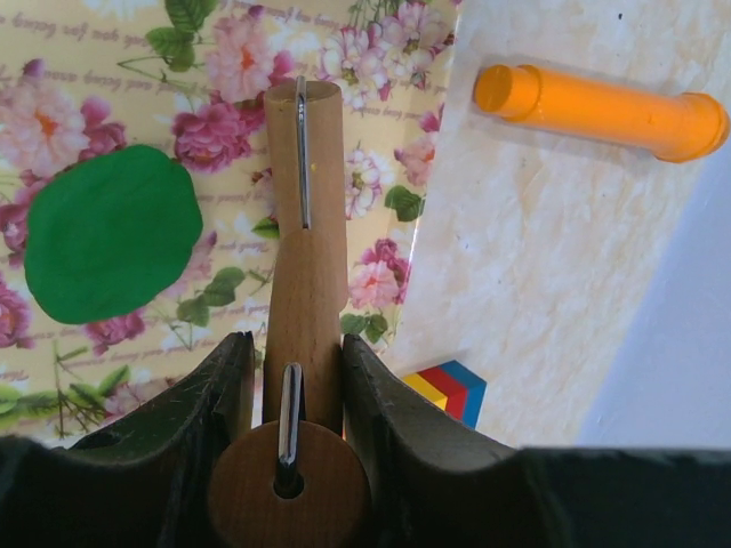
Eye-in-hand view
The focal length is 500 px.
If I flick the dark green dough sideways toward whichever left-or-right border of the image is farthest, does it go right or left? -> right
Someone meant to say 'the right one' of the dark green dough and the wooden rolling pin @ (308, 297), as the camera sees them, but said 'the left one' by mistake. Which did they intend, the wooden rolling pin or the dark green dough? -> the wooden rolling pin
